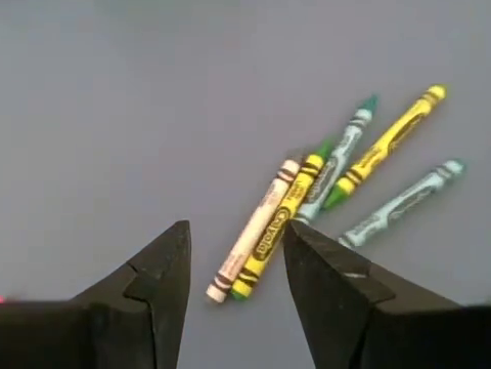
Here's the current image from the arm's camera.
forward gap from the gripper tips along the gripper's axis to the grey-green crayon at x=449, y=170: 5.9 cm.
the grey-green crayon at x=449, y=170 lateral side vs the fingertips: Right.
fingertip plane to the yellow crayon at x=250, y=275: 3.4 cm.
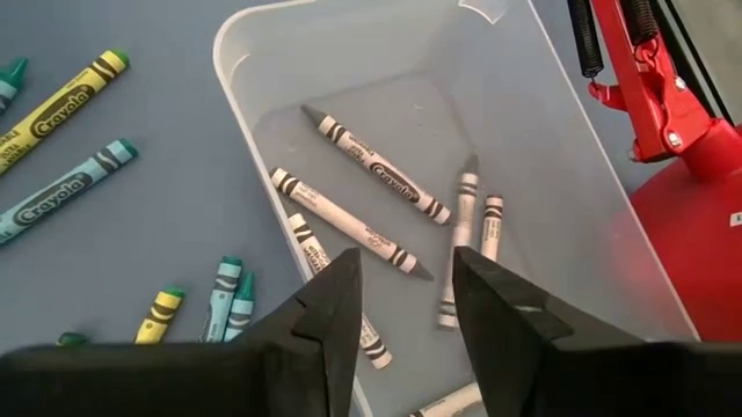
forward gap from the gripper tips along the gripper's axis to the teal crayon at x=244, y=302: 3.7 cm.
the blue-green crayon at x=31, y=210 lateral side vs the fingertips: Left.
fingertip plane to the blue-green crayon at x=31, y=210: 4.0 cm.
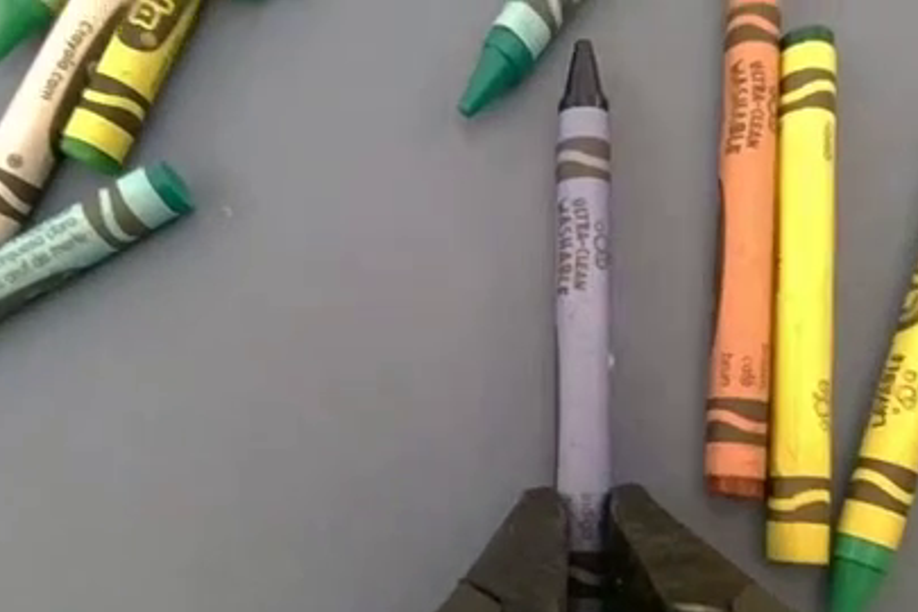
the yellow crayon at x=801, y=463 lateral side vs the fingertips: Right.
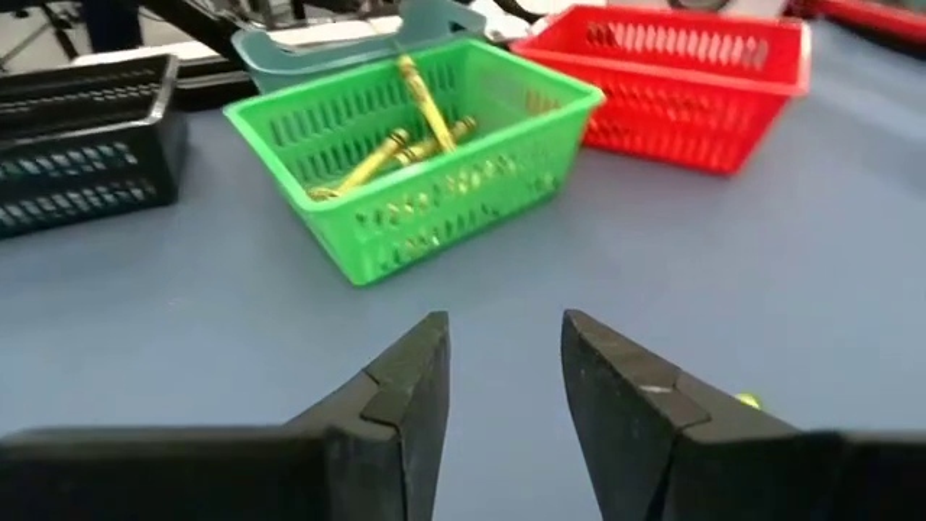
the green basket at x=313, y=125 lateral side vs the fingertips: Left.
